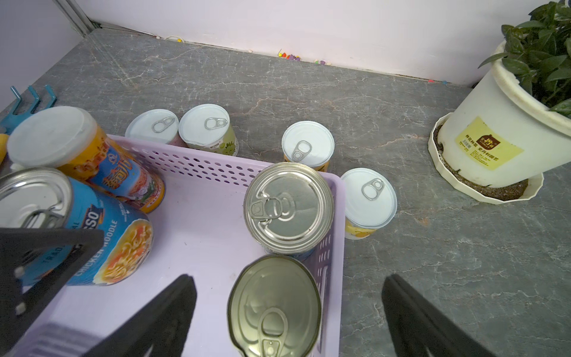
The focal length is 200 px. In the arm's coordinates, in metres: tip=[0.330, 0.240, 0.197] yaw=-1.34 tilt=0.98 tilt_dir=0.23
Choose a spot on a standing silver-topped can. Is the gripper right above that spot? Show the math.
Standing silver-topped can: at (275, 305)
Spot straight below the gripper: (287, 291)
Error right in the picture ≈ -0.009 m
Error up in the picture ≈ -0.009 m
Picture right, in the arm's axes = (cos(yaw), sin(yaw)) = (cos(-1.34), sin(-1.34)) = (0.229, -0.973)
Picture up, in the arm's axes = (-sin(yaw), cos(yaw)) = (0.973, 0.229)
Move = error right × picture right + error up × picture up = -0.009 × (0.229, -0.973) + (-0.009) × (0.973, 0.229) = (-0.011, 0.007) m
Target = tip + move = (0.330, 0.240) + (-0.011, 0.007) = (0.319, 0.247) m
Distance to move = √((-0.011)² + 0.007²) = 0.013 m
Lined up (within 0.02 m)? 0.013 < 0.02, so yes
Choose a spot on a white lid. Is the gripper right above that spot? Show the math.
White lid: at (53, 136)
Spot straight below the gripper: (287, 291)
Error right in the picture ≈ -0.214 m
Error up in the picture ≈ 0.113 m
Picture right, in the arm's axes = (cos(yaw), sin(yaw)) = (cos(-1.34), sin(-1.34)) = (0.229, -0.973)
Picture up, in the arm's axes = (-sin(yaw), cos(yaw)) = (0.973, 0.229)
Move = error right × picture right + error up × picture up = -0.214 × (0.229, -0.973) + 0.113 × (0.973, 0.229) = (0.061, 0.234) m
Target = tip + move = (0.330, 0.240) + (0.061, 0.234) = (0.391, 0.474) m
Distance to move = √(0.061² + 0.234²) = 0.242 m
Lined up (within 0.02 m)? 0.242 ≥ 0.02, so no
